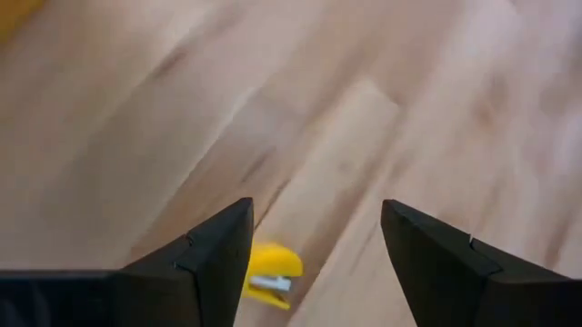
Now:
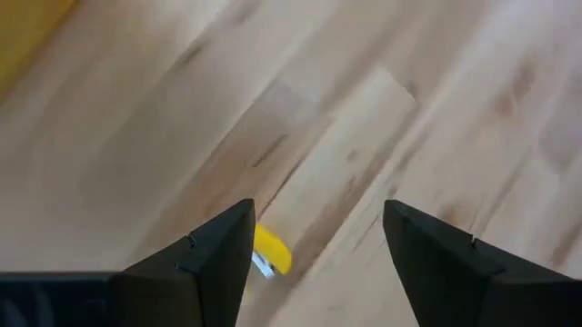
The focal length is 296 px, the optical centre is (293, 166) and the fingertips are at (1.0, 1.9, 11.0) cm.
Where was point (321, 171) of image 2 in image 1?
[314, 181]
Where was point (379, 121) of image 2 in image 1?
[369, 130]
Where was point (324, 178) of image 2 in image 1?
[317, 189]
